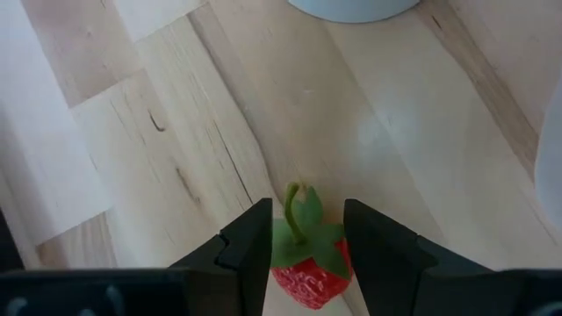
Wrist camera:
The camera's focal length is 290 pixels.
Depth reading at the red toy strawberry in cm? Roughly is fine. Roughly 11 centimetres from the viewpoint.
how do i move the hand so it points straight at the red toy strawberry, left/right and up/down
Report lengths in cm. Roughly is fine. I'd say 0 centimetres to the right and 2 centimetres down.
